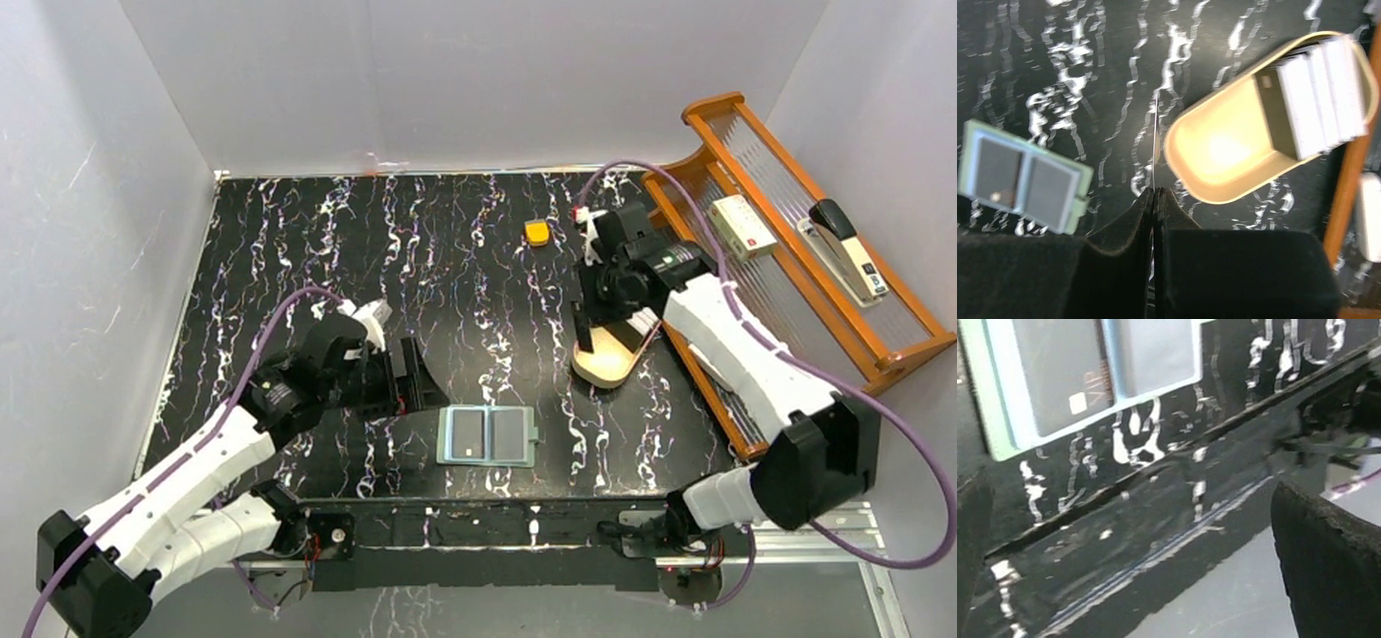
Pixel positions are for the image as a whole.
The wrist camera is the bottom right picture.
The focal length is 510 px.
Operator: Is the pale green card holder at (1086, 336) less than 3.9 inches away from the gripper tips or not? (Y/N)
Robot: N
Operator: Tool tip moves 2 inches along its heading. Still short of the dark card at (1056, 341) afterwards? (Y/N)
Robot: Y
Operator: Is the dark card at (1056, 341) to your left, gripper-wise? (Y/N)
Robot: Y
